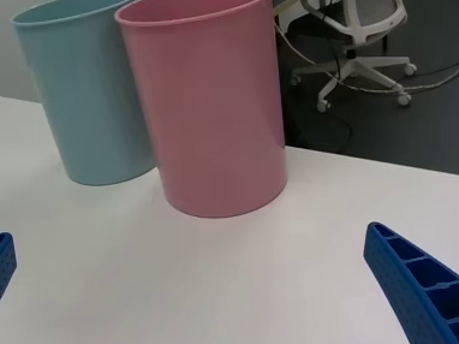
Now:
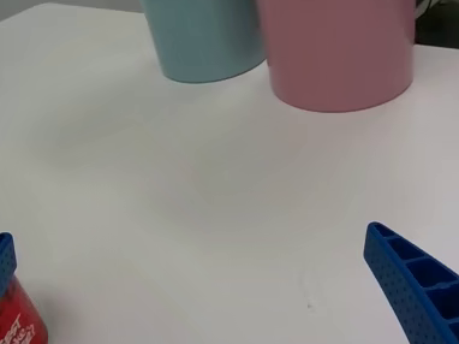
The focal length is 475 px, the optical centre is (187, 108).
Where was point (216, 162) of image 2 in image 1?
[105, 273]
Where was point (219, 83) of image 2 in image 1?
[117, 186]
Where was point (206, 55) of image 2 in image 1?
[104, 161]
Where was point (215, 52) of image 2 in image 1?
[113, 157]
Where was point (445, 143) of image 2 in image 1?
[305, 250]
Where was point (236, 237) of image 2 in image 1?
out of view
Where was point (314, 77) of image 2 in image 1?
[195, 188]
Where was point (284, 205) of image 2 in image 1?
[160, 317]
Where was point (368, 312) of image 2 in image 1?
out of view
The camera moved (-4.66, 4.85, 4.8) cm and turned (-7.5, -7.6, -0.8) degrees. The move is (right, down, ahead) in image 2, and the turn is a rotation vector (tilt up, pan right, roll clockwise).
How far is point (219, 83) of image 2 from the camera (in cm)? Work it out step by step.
In image 1: (117, 186)
Lens distortion: small
With the camera's turn undone = (117, 186) rotated by (7.5, 7.6, 0.8) degrees = (180, 122)
Parallax in x = 180 - 219 = -39 px
Pixels from centre = 180 - 187 = -7 px
Depth = (focal length * move right - pixels from centre * move ahead) / parallax = (475 * (-4.66) - (-7) * 4.8) / (-39) = (-2213.5 - (-33.6)) / (-39) = -2179.9 / (-39) = 55.9 cm
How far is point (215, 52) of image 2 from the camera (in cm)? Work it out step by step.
In image 1: (113, 157)
Lens distortion: small
With the camera's turn undone = (113, 157) rotated by (7.5, 7.6, 0.8) degrees = (177, 94)
Parallax in y = 94 - 52 = 42 px
Pixels from centre = 94 - 108 = -14 px
Depth = (focal length * move down - pixels from centre * move ahead) / parallax = (475 * 4.85 - (-14) * 4.8) / 42 = (2303.75 - (-67.2)) / 42 = 2370.95 / 42 = 56.5 cm
